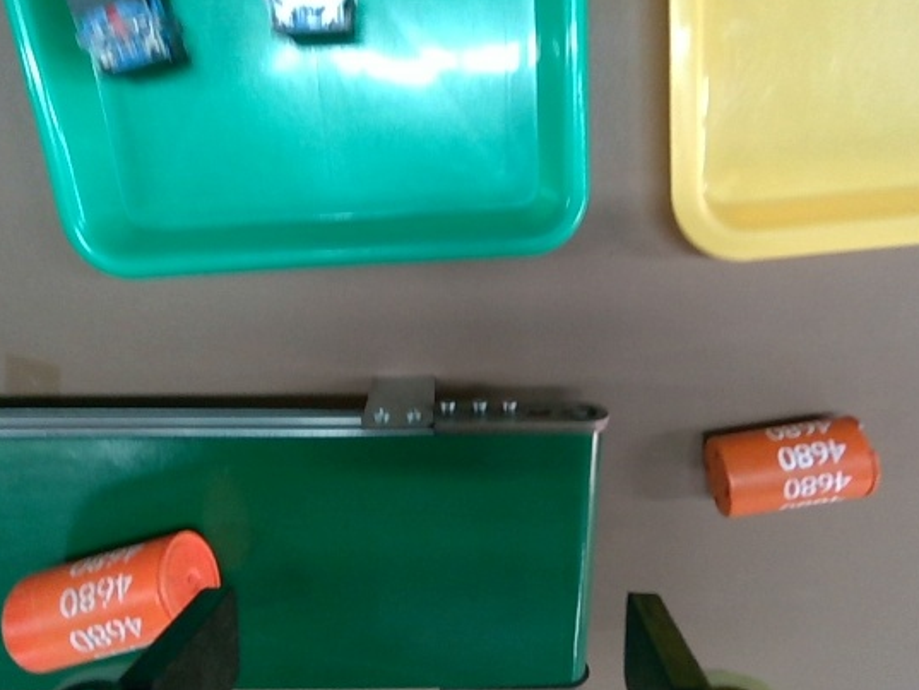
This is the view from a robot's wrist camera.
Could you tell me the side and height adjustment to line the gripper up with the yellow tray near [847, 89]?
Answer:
192 millimeters right / 177 millimeters up
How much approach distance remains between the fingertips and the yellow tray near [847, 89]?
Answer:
roughly 178 millimeters
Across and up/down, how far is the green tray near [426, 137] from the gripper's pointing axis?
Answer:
15 millimeters left / 153 millimeters up
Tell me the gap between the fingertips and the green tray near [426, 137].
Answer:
roughly 239 millimeters
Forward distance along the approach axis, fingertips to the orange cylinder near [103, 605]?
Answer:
roughly 130 millimeters
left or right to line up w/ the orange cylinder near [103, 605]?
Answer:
left
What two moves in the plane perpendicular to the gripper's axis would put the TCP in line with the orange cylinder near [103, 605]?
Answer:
160 millimeters left / 64 millimeters down
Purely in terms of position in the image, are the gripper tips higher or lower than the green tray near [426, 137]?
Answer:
lower
